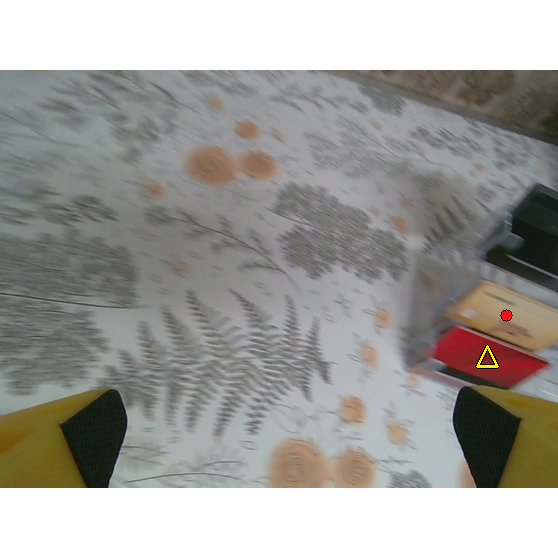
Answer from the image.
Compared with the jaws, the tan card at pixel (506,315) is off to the right.
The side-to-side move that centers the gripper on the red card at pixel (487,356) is 15 cm to the right.
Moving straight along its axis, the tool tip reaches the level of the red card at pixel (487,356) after 13 cm.
